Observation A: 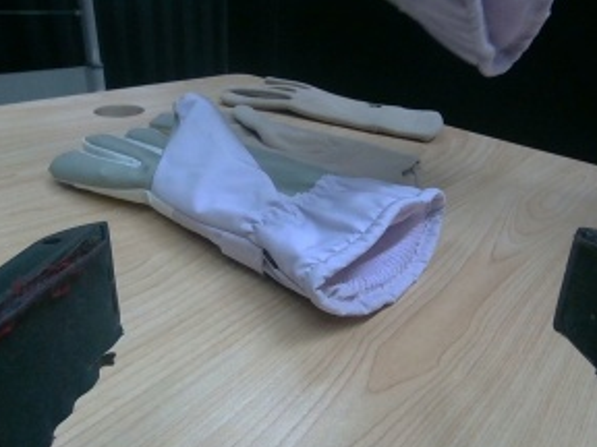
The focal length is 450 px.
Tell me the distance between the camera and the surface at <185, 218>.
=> about 24.1 cm
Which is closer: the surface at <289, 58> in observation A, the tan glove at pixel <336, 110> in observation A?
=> the tan glove at pixel <336, 110> in observation A
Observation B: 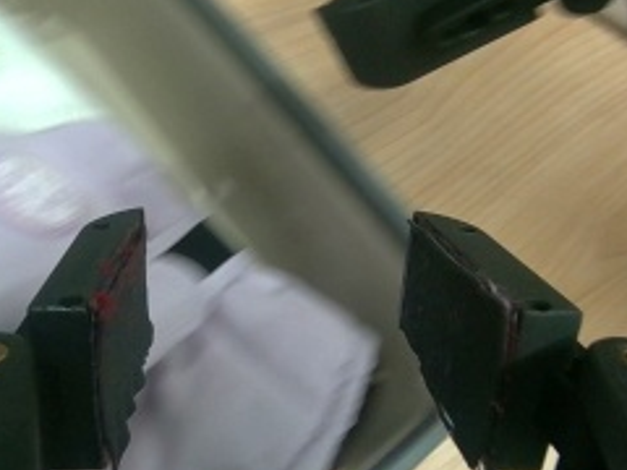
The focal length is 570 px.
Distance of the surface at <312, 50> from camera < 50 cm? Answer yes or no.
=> yes
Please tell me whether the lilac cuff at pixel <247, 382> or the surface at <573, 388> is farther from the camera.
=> the lilac cuff at pixel <247, 382>
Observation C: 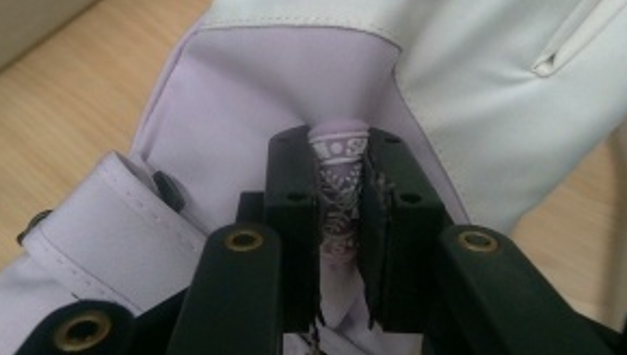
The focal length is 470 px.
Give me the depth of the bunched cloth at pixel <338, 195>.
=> about 9.4 cm
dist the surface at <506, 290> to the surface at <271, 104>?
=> about 5.9 cm
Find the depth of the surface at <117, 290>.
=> about 9.3 cm
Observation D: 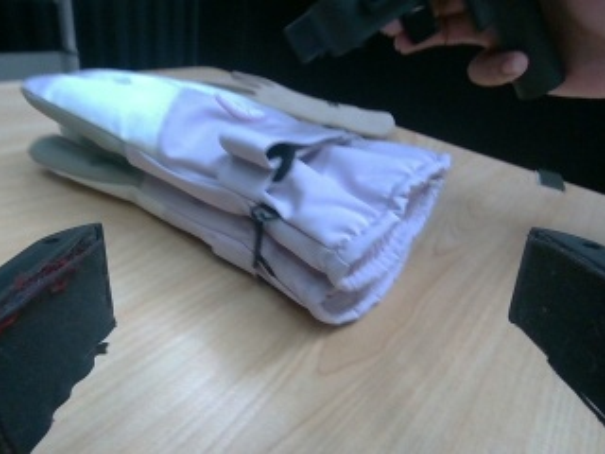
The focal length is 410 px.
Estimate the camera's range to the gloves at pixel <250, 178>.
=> about 18.2 cm
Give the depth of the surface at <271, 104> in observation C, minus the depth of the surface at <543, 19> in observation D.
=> -12.1 cm
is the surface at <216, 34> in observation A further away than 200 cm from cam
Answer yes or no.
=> no
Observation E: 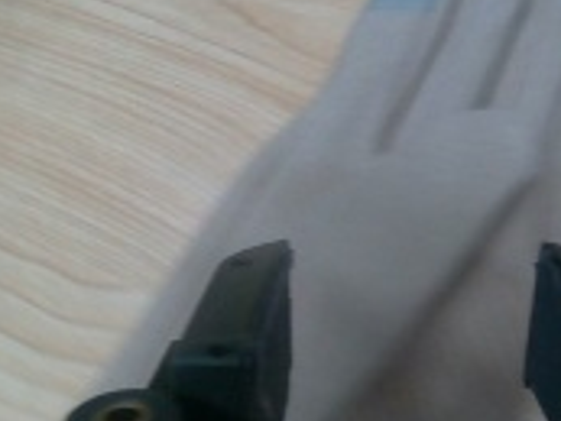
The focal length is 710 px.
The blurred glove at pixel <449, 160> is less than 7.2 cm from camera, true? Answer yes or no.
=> no
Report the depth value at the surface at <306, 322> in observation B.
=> about 17.8 cm
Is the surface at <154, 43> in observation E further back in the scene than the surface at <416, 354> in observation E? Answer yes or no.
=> yes
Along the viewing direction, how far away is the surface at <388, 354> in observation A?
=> about 18.5 cm
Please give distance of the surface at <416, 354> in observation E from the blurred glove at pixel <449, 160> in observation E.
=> about 3.9 cm
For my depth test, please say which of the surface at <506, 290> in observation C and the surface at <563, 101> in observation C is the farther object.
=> the surface at <563, 101> in observation C
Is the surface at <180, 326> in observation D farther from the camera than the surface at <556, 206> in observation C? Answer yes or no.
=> no
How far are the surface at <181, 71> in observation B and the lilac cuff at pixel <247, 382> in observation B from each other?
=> about 13.0 cm
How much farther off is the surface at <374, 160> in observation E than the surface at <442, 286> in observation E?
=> about 2.9 cm
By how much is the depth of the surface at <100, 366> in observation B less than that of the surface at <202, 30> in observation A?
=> 95.6 cm
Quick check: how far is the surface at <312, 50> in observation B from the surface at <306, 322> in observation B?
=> about 18.9 cm
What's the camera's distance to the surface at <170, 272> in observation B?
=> about 16.4 cm
